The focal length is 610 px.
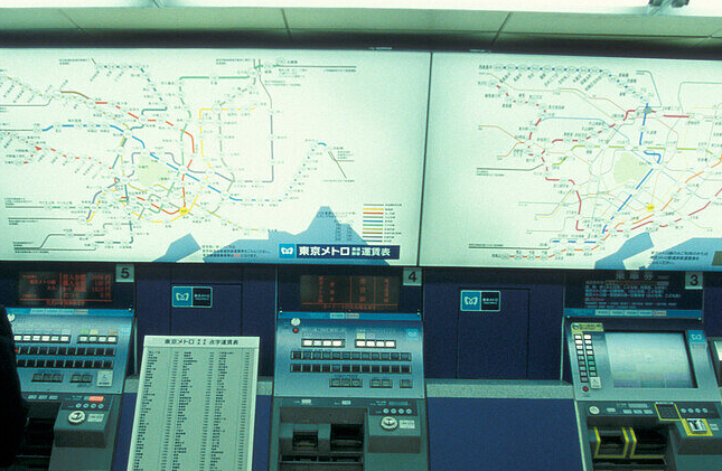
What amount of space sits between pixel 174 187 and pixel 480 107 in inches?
55.3

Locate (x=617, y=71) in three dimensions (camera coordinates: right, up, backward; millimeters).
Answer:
(1098, 698, -2705)

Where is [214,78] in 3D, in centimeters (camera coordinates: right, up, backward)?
(-63, 66, -267)

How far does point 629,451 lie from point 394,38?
2.07 meters

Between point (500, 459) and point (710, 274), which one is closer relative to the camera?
point (500, 459)

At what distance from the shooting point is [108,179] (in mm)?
2753

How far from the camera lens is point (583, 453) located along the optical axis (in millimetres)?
2493

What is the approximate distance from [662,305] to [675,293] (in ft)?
0.30

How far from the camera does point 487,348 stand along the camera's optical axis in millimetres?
2886

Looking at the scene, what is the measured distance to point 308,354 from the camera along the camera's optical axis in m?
2.71

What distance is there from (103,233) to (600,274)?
2.34 m

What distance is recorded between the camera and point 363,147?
274 cm

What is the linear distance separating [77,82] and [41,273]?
912mm

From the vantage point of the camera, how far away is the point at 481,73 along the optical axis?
2.69 metres

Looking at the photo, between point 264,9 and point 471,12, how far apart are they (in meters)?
0.81

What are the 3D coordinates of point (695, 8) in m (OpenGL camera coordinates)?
(1.23, 0.83, -2.35)

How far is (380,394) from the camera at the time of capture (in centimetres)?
258

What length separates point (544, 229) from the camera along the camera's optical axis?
283 cm

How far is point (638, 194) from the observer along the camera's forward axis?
111 inches
